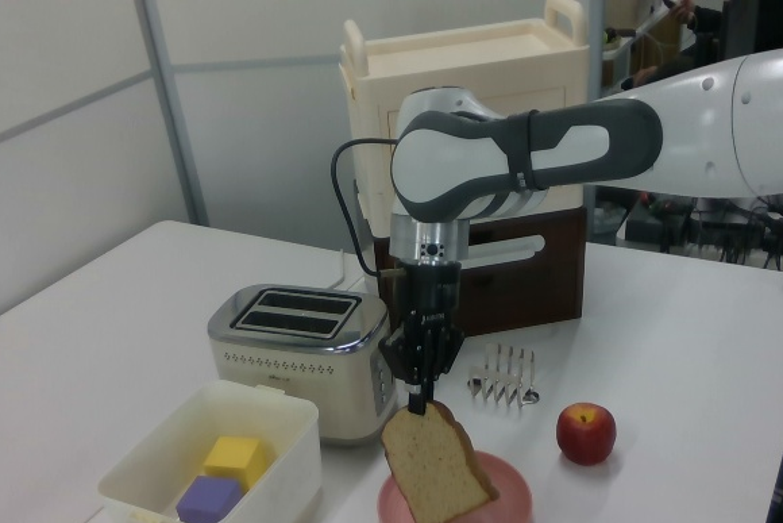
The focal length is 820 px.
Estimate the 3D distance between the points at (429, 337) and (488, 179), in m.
0.25
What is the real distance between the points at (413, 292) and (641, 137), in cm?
32.8
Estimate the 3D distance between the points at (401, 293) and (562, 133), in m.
0.30
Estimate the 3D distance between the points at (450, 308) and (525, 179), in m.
0.24
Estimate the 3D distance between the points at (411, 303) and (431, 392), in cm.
11.6
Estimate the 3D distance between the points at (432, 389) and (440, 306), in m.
0.11
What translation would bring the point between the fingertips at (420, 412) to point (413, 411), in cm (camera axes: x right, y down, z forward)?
-0.8, -0.3, -1.3
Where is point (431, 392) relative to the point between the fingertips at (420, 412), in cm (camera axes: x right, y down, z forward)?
1.2, -2.4, -0.9
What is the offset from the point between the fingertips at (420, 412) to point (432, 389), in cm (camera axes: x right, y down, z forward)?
1.4, -2.7, -0.8
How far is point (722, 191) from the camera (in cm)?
65.3
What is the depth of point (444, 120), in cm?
73.8
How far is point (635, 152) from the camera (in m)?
0.64
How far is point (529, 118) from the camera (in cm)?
68.6
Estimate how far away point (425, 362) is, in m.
0.92
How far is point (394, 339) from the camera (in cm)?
89.7
